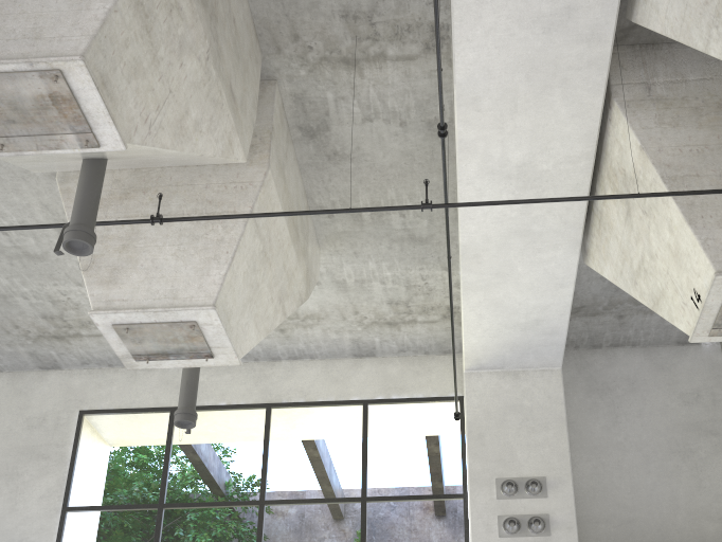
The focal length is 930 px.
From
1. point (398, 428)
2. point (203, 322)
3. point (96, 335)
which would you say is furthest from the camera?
point (398, 428)

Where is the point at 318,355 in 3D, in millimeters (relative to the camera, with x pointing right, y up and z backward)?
(-664, -1317, -14511)

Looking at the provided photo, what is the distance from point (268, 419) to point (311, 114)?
5.55 m

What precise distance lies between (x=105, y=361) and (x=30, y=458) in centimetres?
184

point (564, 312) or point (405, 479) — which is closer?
point (564, 312)

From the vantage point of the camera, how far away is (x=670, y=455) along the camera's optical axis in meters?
13.0

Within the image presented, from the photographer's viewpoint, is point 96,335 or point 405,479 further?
point 405,479

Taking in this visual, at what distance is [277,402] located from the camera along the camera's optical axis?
1425 cm

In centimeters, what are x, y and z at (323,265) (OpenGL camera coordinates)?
(-49, 6, -1252)

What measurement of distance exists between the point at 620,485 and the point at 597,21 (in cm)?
719

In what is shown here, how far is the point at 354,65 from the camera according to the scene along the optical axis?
31.7ft

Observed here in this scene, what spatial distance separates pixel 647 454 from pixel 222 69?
8.53 meters

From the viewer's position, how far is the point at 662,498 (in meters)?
12.7

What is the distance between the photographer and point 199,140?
300 inches

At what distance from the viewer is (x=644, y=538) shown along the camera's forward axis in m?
12.4

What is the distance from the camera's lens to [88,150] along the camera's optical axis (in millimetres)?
6544

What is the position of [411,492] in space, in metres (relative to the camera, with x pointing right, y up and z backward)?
(1.80, -7.98, -32.84)

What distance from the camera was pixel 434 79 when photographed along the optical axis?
32.1ft

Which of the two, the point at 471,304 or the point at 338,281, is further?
the point at 338,281

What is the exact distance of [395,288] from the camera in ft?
42.4

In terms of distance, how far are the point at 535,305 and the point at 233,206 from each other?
15.0 ft

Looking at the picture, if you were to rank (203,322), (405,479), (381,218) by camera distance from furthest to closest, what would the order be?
(405,479) → (381,218) → (203,322)

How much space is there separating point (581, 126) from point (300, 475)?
56096 mm
